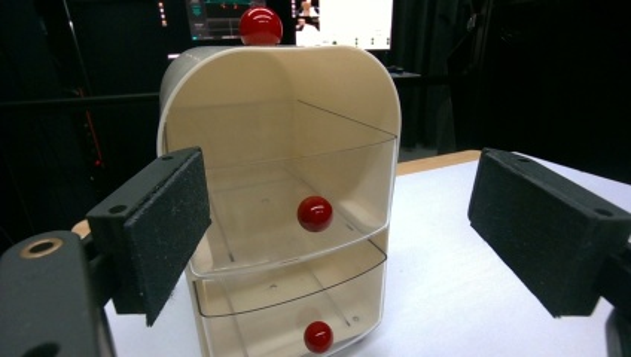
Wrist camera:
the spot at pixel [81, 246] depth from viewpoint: 63 millimetres
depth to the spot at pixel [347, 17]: 1806 millimetres
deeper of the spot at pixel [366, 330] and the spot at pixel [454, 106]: The spot at pixel [454, 106]
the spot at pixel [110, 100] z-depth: 1015 millimetres
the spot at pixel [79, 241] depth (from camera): 64 millimetres
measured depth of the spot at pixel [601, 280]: 67 millimetres
